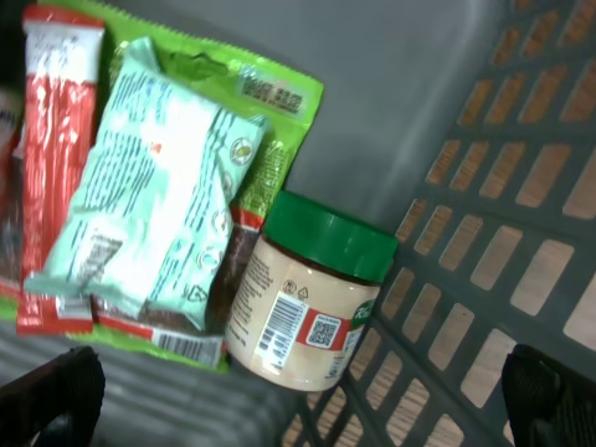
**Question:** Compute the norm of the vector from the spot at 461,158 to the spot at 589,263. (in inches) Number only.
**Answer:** 3.8

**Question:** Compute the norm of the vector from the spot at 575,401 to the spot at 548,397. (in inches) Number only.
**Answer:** 0.3

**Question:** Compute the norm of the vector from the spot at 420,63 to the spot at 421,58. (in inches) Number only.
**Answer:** 0.1

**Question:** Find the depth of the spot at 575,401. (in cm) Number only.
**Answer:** 6.9

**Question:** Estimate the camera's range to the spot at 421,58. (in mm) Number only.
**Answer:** 226

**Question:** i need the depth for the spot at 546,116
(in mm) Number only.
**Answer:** 161

